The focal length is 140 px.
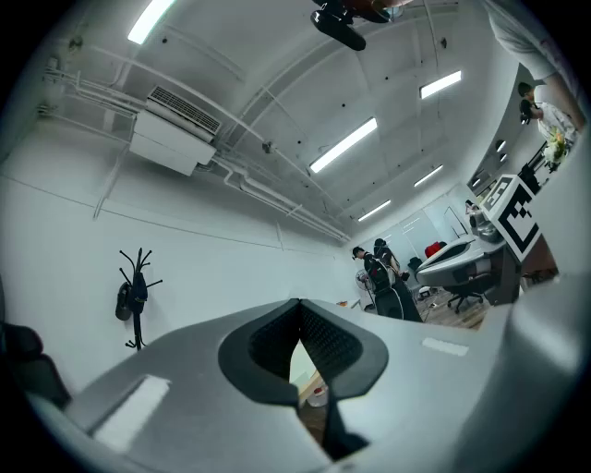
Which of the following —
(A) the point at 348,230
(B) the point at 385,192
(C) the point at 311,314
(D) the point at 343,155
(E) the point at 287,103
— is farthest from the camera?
(A) the point at 348,230

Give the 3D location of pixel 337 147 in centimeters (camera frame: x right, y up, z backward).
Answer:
(54.9, 117.3, -170.3)

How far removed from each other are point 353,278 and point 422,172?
14.775ft

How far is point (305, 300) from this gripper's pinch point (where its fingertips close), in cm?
0.9

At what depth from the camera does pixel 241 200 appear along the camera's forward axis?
2296mm

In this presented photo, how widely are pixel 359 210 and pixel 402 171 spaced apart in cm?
199.6

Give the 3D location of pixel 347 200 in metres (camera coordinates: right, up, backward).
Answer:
(1.681, 1.065, -4.462)

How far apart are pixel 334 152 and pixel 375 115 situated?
1619 millimetres

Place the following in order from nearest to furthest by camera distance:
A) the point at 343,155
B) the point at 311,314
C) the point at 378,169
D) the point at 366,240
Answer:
the point at 311,314
the point at 343,155
the point at 378,169
the point at 366,240

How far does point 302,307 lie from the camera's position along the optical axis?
0.097m

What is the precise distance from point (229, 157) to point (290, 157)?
128.6cm

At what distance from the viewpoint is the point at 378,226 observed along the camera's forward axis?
4688 millimetres

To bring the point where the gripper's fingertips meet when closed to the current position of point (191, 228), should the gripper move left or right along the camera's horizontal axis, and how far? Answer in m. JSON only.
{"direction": "left", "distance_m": 1.200}

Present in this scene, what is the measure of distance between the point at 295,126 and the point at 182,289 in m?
2.700

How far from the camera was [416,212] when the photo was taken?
12.809ft

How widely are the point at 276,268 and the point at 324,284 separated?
1411 mm

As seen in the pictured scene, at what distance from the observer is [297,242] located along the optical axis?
3030mm

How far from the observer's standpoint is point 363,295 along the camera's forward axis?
454.0 centimetres

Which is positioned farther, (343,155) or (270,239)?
(343,155)

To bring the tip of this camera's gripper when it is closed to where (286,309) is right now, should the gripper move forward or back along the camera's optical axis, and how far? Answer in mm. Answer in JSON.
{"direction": "back", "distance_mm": 21}

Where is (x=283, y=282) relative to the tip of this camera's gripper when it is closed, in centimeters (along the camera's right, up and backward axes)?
(-22.9, -70.8, -194.9)

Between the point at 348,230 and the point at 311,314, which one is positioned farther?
the point at 348,230

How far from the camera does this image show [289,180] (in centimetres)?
312.4

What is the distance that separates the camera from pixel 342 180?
3.574 metres

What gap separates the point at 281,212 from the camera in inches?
124.44

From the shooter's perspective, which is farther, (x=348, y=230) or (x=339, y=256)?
(x=348, y=230)

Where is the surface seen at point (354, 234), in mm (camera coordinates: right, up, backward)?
(2205, -60, -5202)
